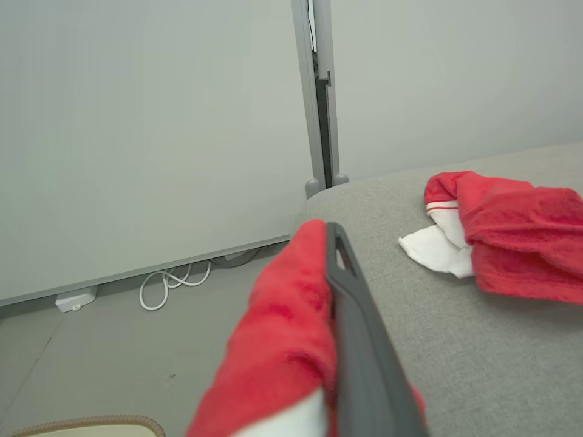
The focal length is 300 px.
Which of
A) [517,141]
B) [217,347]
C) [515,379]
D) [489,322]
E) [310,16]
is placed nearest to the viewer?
[515,379]

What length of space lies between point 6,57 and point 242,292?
0.666 m

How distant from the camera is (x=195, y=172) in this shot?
0.722 metres

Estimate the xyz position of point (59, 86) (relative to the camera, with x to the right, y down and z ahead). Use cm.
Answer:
(-43.9, -25.1, 59.4)

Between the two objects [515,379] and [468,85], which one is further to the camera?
[468,85]

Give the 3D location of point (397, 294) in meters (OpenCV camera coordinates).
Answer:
(0.103, 0.074, 0.278)

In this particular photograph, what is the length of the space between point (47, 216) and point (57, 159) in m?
0.151

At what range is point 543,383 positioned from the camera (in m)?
0.184

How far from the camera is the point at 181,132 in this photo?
67.0 centimetres

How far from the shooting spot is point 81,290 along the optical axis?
86.6 cm

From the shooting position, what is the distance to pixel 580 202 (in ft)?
0.604

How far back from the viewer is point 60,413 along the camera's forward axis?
0.615 metres

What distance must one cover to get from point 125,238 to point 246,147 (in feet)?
1.270

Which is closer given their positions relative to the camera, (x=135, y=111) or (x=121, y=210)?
(x=135, y=111)

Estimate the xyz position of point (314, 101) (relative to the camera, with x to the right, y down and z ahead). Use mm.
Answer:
(52, -269, 674)

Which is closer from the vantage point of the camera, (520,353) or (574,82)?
(520,353)

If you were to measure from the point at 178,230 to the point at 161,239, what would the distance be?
5.0 cm

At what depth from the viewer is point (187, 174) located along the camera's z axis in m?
0.720

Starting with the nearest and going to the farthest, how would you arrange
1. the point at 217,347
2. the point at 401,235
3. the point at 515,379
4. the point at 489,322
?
the point at 515,379 < the point at 489,322 < the point at 401,235 < the point at 217,347

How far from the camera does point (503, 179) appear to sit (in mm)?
305

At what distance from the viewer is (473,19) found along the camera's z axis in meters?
0.604

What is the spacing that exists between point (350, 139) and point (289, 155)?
158 millimetres

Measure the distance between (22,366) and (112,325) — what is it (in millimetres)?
198
